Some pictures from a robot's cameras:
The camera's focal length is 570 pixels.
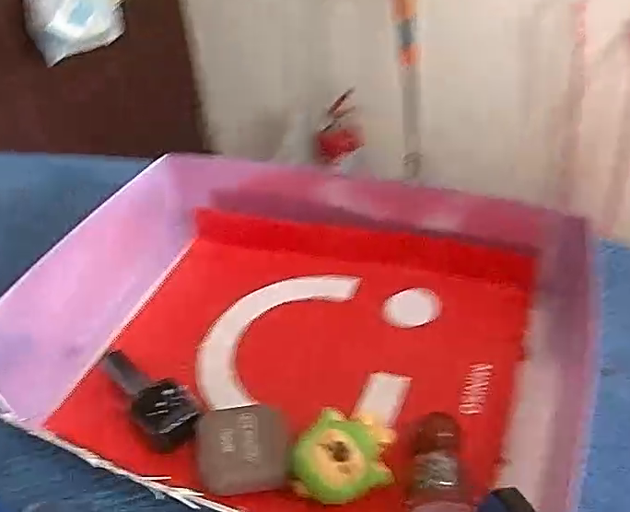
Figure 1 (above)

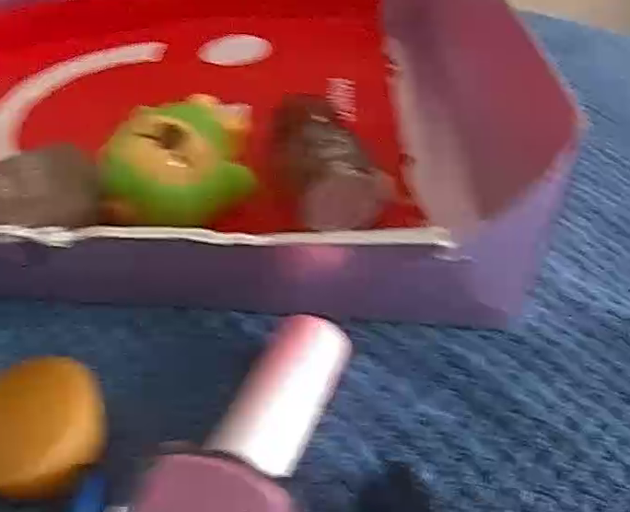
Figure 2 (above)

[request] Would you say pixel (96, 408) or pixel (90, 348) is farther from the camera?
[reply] Pixel (90, 348).
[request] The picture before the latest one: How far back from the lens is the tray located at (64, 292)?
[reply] 348 mm.
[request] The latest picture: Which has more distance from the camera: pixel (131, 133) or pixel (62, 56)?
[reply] Pixel (62, 56).
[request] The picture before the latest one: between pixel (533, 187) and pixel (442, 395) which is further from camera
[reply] Pixel (533, 187).
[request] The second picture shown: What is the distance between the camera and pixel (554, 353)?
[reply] 150 mm.
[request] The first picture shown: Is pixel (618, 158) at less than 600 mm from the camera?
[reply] No.
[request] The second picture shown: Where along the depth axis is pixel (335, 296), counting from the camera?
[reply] 143 mm.
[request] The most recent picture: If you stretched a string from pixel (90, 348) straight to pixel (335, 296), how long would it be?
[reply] 69 mm.
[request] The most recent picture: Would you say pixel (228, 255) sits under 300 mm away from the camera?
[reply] Yes.
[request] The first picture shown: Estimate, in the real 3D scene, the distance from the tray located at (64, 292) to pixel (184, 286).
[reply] 90 mm.
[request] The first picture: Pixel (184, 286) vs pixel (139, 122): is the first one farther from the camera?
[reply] No.
